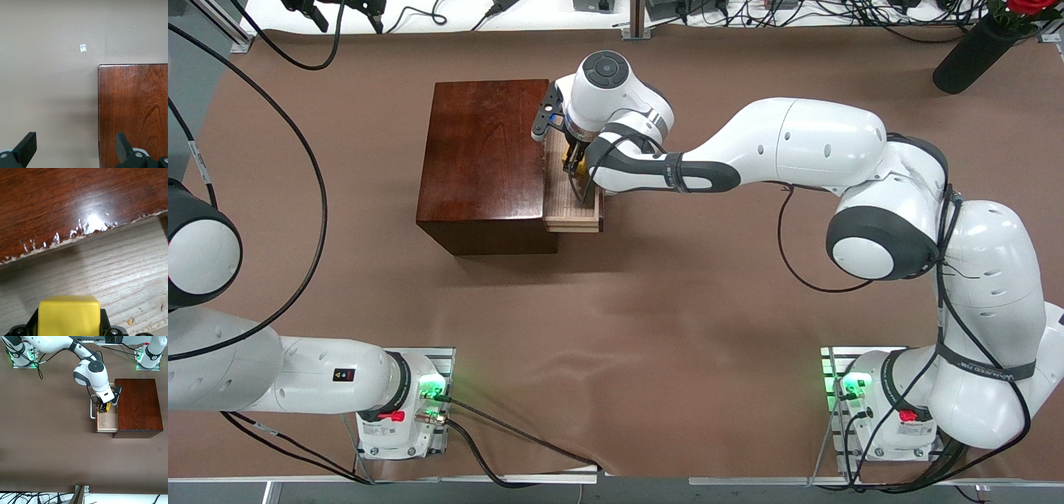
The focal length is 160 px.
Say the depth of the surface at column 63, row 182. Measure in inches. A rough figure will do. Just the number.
4
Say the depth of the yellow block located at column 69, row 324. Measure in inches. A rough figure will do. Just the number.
5
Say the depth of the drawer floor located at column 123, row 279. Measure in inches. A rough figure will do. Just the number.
7
